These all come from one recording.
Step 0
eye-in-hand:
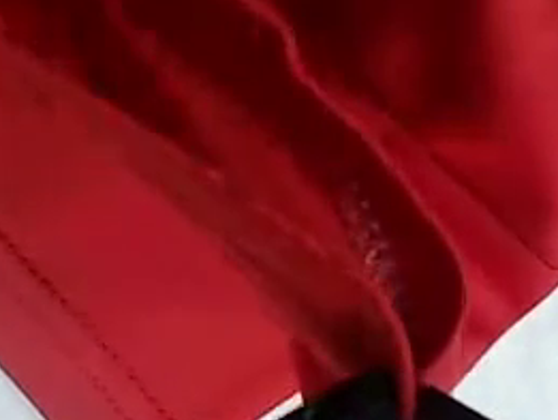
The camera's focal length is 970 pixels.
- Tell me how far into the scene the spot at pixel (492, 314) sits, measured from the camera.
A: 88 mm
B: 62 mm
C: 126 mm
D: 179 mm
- D: 179 mm
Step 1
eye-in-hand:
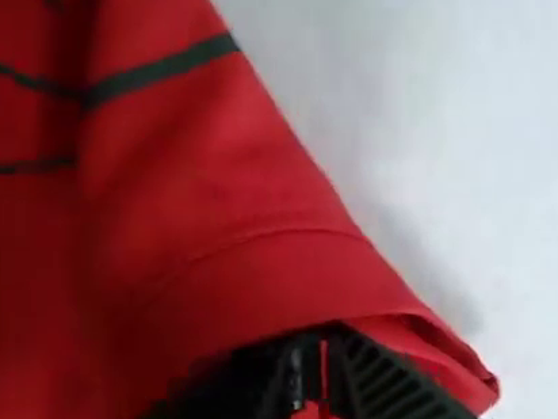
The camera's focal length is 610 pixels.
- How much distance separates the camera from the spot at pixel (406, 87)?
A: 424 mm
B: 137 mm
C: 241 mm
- B: 137 mm
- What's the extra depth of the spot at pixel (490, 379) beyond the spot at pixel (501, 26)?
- 20 mm.
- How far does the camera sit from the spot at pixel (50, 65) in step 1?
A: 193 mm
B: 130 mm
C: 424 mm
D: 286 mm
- B: 130 mm
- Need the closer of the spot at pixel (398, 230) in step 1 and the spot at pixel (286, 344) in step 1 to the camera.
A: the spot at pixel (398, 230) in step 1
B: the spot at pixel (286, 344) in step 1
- B: the spot at pixel (286, 344) in step 1
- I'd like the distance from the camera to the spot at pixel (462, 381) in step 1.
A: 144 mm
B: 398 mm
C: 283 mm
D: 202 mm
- A: 144 mm
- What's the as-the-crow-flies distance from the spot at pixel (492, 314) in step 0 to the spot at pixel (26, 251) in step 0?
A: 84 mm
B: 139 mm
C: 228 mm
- A: 84 mm
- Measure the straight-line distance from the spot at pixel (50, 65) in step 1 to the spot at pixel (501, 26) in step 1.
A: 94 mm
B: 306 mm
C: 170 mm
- A: 94 mm
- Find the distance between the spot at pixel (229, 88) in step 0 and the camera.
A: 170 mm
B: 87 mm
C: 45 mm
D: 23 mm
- A: 170 mm
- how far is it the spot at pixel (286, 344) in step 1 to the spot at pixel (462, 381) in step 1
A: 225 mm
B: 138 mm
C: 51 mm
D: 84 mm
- C: 51 mm
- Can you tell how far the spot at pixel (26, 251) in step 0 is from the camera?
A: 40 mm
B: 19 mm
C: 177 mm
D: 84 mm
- C: 177 mm
